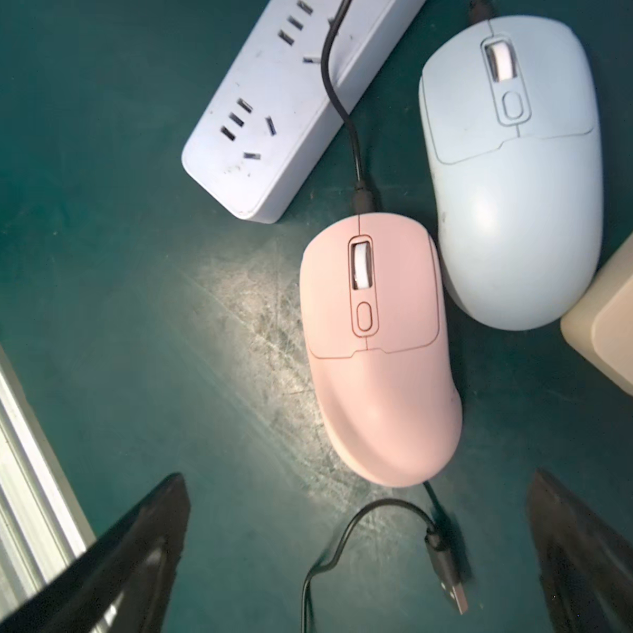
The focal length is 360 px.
Identify whether the blue mouse at x=514, y=191 is left or right of the gripper in the image. Answer: Right.
So how far away from us is the blue mouse at x=514, y=191 in this picture, in cm? Roughly is fine. Answer: 12 centimetres.
Find the distance between the pink mouse at x=376, y=352 and the camera. Give it in cm. Roughly is fine. Answer: 13 centimetres.
Vertical offset of the blue mouse at x=514, y=191 w.r.t. gripper axis, tool frame. Give it in cm. Roughly is fine. Answer: Up: 6 centimetres.
